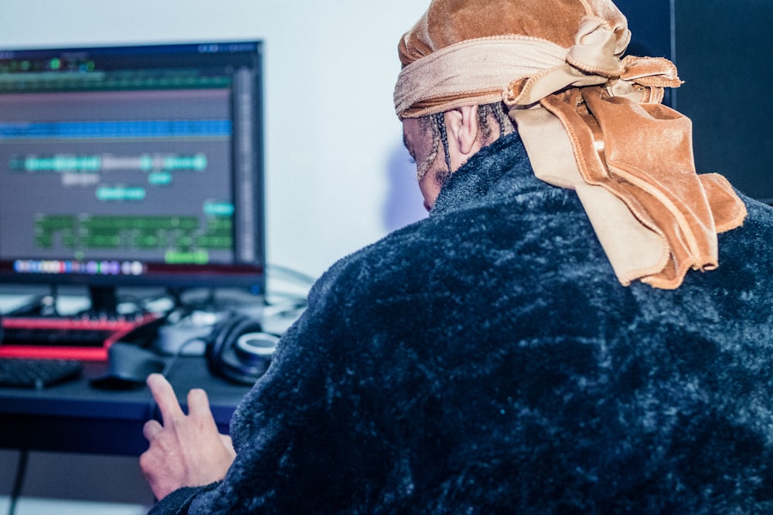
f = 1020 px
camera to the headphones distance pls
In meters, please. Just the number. 1.77
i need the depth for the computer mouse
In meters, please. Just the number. 1.72
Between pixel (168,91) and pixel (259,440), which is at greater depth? pixel (168,91)
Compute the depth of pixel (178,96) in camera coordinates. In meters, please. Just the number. 2.06
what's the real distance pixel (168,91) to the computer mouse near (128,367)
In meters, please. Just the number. 0.62
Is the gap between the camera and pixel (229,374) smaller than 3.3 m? yes
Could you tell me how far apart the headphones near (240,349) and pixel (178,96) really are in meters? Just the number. 0.59
